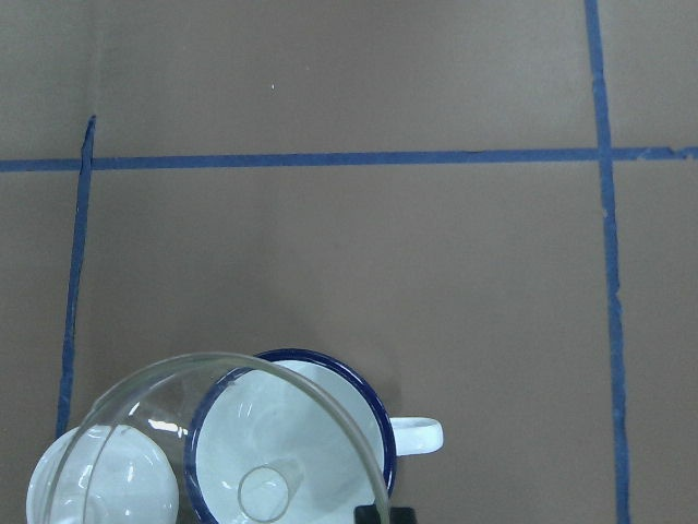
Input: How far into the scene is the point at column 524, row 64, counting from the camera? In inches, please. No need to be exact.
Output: Roughly 15 inches.
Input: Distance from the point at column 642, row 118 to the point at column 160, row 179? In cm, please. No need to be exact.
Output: ~37 centimetres
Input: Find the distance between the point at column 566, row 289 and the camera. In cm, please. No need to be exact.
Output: 36 centimetres from the camera.
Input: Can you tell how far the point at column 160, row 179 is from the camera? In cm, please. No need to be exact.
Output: It's about 40 centimetres away.
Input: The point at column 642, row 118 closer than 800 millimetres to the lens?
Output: yep
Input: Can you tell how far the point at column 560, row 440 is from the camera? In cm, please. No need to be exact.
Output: It's roughly 35 centimetres from the lens.
